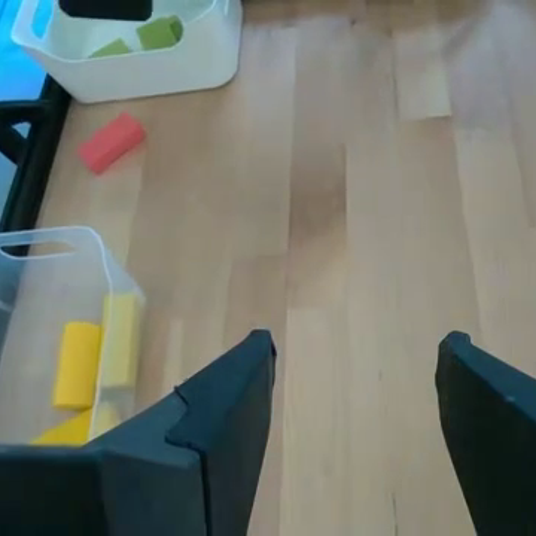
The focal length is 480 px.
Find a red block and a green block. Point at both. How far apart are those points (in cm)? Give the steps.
Red block: at (116, 139), depth ≈ 47.9 cm
Green block: at (160, 32), depth ≈ 48.0 cm
Gap in the image plane ≈ 11.6 cm
Depth gap = 48.0 - 47.9 = 0.1 cm
Straight-line distance = √(gap in the image plane² + depth gap²) = √(11.6² + 0.1²) = 11.6 cm
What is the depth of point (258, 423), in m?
0.086
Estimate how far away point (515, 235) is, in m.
0.369
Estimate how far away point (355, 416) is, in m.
0.331
